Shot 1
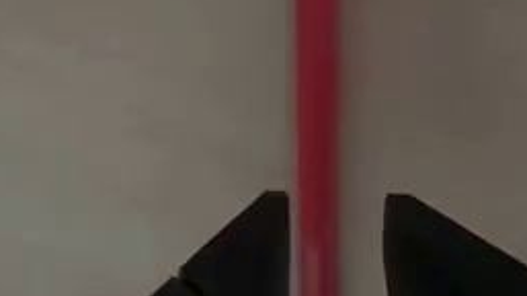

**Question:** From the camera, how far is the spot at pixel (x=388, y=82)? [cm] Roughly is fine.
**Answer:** 13 centimetres

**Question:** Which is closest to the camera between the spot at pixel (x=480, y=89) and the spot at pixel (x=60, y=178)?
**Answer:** the spot at pixel (x=480, y=89)

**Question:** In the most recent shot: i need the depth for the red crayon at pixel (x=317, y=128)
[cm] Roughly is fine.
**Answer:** 13 centimetres

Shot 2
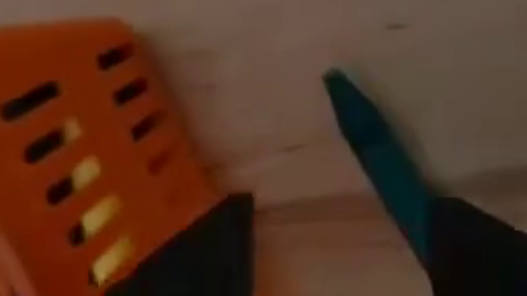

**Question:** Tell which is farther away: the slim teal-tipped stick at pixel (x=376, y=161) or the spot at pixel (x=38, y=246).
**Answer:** the slim teal-tipped stick at pixel (x=376, y=161)

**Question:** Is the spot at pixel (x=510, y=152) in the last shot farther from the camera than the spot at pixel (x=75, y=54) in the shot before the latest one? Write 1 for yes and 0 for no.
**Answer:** 0

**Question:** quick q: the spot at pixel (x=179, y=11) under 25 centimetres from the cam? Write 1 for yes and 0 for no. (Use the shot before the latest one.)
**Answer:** 1

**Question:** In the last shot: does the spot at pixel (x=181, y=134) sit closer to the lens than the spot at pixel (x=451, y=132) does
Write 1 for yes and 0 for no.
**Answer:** 0

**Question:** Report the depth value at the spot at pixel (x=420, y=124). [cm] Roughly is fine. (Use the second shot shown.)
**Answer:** 12 centimetres

